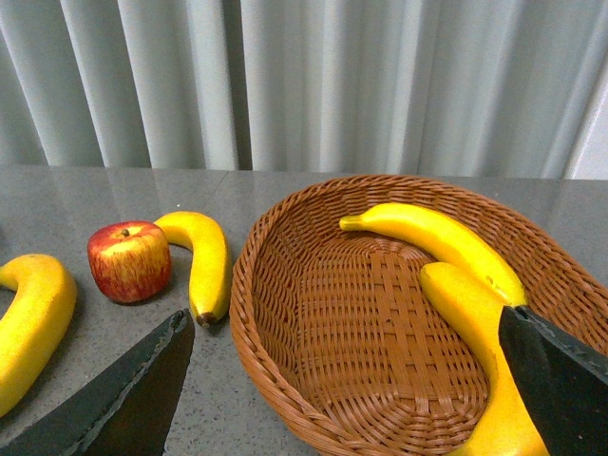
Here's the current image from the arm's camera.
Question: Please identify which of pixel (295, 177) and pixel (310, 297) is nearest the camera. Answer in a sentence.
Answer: For pixel (295, 177) versus pixel (310, 297), closer to the camera is pixel (310, 297).

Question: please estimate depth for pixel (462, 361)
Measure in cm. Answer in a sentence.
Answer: From the viewpoint of this photo, pixel (462, 361) is 27.5 cm away.

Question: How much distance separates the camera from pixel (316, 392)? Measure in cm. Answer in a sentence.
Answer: In this image, the depth of pixel (316, 392) is roughly 25.4 cm.

